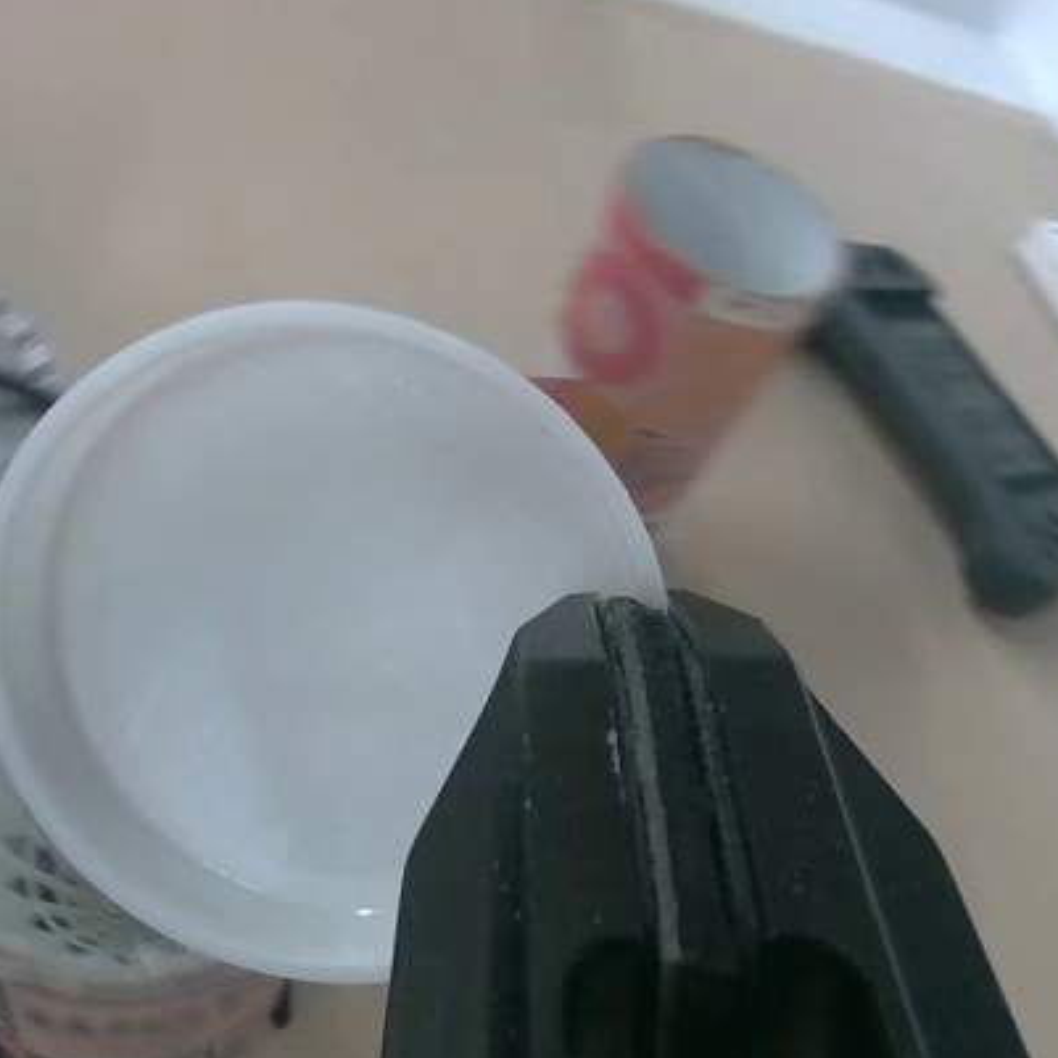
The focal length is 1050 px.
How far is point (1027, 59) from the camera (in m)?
0.790
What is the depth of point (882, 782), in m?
0.069
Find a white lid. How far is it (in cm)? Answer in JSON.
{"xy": [273, 542], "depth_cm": 10.9}
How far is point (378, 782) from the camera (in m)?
0.115
